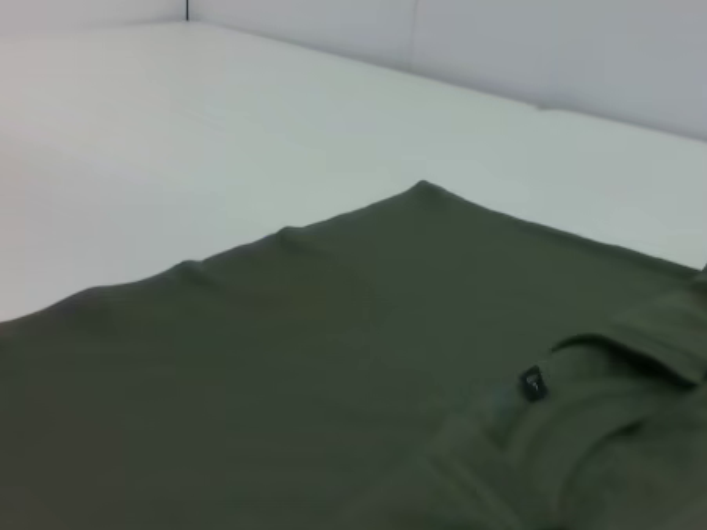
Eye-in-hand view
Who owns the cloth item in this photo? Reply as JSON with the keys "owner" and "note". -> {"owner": null, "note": "The photo doesn't show who owns it."}
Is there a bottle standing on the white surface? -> No, there's no bottle.
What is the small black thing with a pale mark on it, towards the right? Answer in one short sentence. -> It looks like a small tag or label on the fabric.
What is the distance between the shirt at pixel x=215, y=417 and point x=469, y=242, measured point to point (inches)? Answer in JSON. -> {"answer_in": 11.1}
Given 30 in, is the shirt at pixel x=215, y=417 nearer the camera than that? Answer in JSON. -> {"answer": true}
